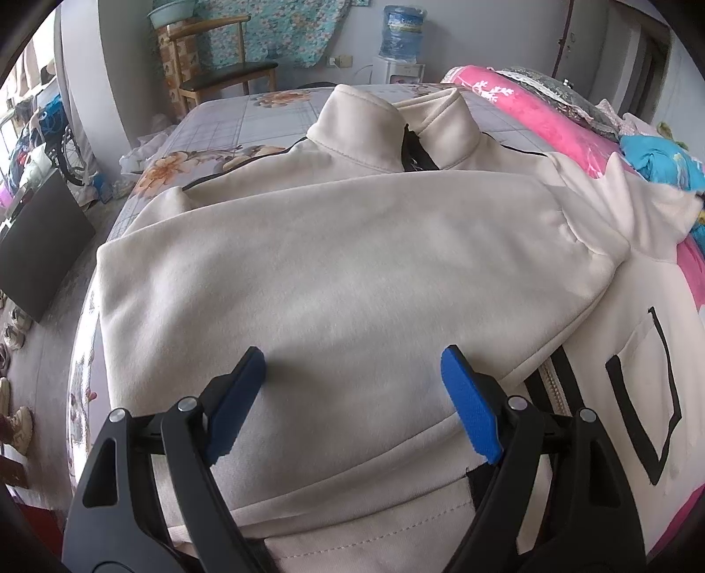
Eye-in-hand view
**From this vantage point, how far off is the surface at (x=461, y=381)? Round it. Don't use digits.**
Four inches.

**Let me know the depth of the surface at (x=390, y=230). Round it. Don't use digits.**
Six inches.

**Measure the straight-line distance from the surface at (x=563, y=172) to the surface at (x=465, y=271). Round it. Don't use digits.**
Ten inches.

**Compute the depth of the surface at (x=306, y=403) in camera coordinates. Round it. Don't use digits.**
Four inches.

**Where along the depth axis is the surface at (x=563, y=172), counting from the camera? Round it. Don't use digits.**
Ten inches.

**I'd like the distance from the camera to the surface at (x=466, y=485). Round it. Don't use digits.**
Three inches.

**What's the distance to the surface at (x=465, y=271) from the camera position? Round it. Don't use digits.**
Six inches.

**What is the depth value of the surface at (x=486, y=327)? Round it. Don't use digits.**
Five inches.

